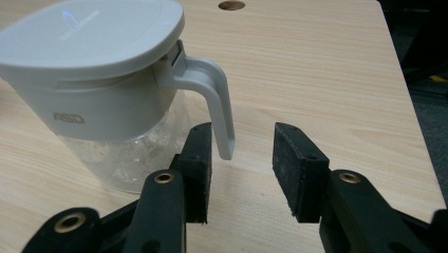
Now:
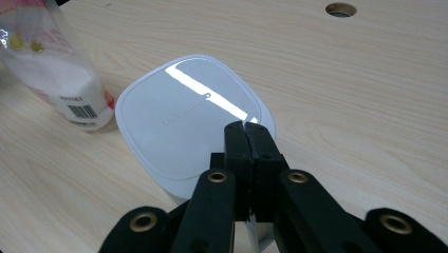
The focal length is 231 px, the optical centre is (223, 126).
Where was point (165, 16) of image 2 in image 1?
hidden
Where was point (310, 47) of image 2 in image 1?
[198, 35]
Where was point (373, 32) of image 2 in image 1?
[256, 19]
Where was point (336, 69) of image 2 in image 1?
[220, 49]
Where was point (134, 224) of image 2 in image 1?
on the gripper
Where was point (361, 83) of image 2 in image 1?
[241, 58]
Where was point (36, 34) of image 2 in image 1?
out of view
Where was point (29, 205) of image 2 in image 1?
out of view
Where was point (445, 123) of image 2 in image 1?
[310, 80]
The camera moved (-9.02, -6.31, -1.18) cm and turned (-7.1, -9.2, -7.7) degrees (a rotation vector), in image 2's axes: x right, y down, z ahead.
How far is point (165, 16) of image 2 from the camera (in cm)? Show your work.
Same point in image 1: hidden, so can't triangulate
Estimated depth: about 43.0 cm
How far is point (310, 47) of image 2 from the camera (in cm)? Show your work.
Same point in image 1: (198, 35)
Lens distortion: small
Without the rotation = (198, 35) rotated by (7.1, 9.2, 7.7) degrees = (250, 0)
Shift in x = 250 - 310 = -60 px
Pixels from centre = 250 - 223 = 27 px
Depth = (focal length * move right - pixels from centre * move ahead) / shift = (231 * (-9.02) - 27 * (-1.18)) / (-60) = (-2083.62 - (-31.86)) / (-60) = -2051.76 / (-60) = 34.2 cm
